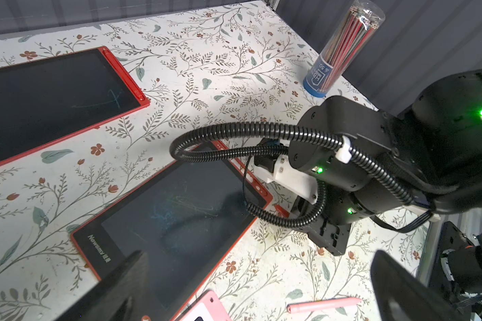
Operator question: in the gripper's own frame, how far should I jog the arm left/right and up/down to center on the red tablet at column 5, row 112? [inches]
left: 13.0, down: 1.0
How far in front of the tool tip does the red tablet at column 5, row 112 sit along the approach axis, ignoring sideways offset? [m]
0.215
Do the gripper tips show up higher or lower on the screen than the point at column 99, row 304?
higher
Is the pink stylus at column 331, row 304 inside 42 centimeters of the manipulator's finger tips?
yes
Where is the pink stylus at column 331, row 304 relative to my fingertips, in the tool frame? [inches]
right: 4.0, down: 10.0, forward: 4.7
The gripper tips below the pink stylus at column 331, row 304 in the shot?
no
